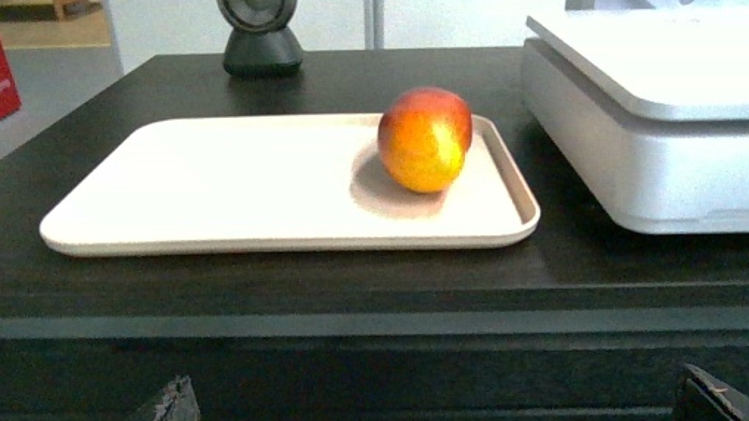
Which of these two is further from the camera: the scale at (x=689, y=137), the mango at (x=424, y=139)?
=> mango
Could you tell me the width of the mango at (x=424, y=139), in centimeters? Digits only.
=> 6.1
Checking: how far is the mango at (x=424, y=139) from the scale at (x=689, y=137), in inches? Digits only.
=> 5.9
